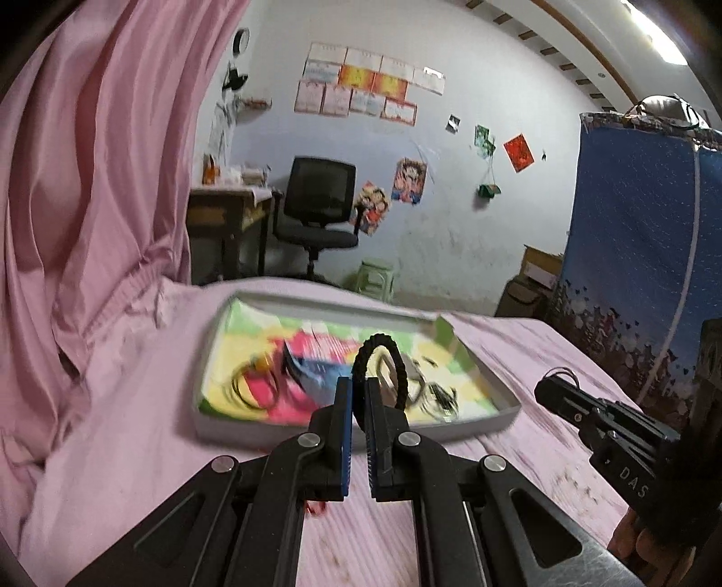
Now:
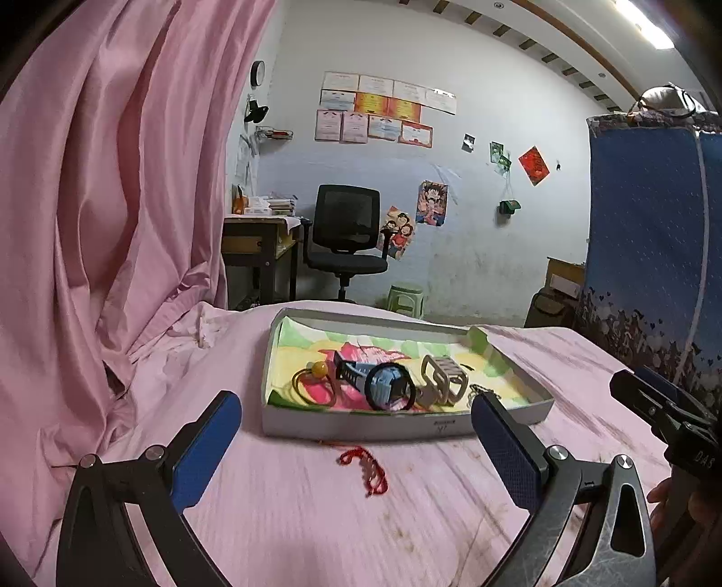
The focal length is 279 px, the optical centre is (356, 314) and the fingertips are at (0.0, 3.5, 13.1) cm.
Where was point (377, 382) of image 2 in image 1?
[323, 383]
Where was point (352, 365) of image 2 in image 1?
[298, 360]
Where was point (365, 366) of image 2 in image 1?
[313, 362]
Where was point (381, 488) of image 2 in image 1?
[319, 507]
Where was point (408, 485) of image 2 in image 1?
[348, 504]
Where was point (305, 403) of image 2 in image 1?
[242, 405]
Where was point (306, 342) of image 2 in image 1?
[256, 328]
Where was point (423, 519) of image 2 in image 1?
[361, 545]
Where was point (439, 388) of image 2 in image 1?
[394, 390]
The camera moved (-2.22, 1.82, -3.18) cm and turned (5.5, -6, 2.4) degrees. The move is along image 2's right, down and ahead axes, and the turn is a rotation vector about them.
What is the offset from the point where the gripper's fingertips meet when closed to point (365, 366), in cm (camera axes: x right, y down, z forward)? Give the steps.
In image 1: (313, 362)
Lens distortion: small
Corrected for the turn = (313, 362) rotated by (-5.5, 6, -2.4) degrees = (345, 391)
Parallax in y = 391 - 366 = 25 px
Pixels from centre = 391 - 314 = 77 px
Depth = (focal length × move down - pixels from centre × move ahead) / parallax = (279 × 1.82 - 77 × (-3.18)) / 25 = (507.78 - (-244.86)) / 25 = 752.64 / 25 = 30.1 cm
Right of the camera = (x - centre x) × depth / focal length = (365 - 356) × 30.1 / 279 = 1.0 cm
Down from the camera = (y - centre y) × depth / focal length = (366 - 314) × 30.1 / 279 = 5.6 cm
From the fingertips = (right, down, depth) - fingertips = (1.0, 5.6, 30.1) - (0.0, 3.5, 13.1) = (1.0, 2.1, 17.0) cm
Would closing now pinch that exact spot? no
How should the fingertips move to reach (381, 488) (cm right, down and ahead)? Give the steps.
In image 1: (319, 507)
Lens distortion: too large to triangulate
Depth by eye ≈ 17.3 cm
Right of the camera ≈ 1.8 cm
Down from the camera ≈ 12.6 cm
From the fingertips = (right, down, depth) - fingertips = (1.8, 12.6, 17.3) - (0.0, 3.5, 13.1) = (1.8, 9.1, 4.2) cm
Would closing now pinch that exact spot? no
